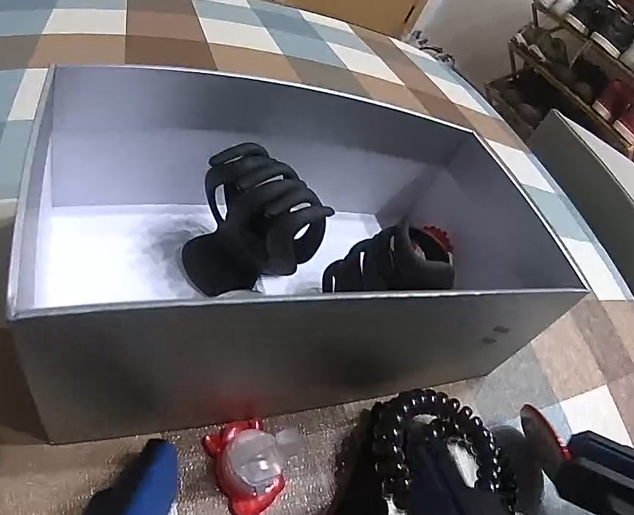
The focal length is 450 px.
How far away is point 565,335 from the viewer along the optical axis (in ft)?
0.79

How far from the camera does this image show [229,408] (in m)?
0.12

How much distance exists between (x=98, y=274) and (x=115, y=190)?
0.04m

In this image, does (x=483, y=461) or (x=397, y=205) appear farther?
(x=397, y=205)

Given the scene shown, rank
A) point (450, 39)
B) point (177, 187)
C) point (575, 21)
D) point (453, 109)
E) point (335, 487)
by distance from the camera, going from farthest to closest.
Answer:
1. point (450, 39)
2. point (575, 21)
3. point (453, 109)
4. point (177, 187)
5. point (335, 487)

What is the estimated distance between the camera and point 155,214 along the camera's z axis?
17.1cm

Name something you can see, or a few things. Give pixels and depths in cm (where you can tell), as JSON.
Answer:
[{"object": "black spiral hair tie", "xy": [448, 444]}, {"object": "grey open box", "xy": [265, 349], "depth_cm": 9.7}, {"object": "shoe rack", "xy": [608, 50], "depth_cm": 110.5}, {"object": "small red clip", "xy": [247, 470], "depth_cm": 10.8}]

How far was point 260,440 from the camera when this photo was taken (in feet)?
0.37

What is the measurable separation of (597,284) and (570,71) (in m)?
1.36

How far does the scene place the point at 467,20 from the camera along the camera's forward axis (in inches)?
78.25

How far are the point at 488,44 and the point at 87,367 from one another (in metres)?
2.27

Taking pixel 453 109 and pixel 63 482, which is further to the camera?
pixel 453 109

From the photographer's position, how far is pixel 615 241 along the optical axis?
0.39 meters

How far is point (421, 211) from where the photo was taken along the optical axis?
22.5cm

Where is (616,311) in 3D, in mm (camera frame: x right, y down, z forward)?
(241, 32, 301)

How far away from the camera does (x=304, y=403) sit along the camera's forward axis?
134mm

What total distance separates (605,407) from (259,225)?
0.736ft

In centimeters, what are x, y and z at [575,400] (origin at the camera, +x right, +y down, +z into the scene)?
(14.2, 7.1, 20.6)
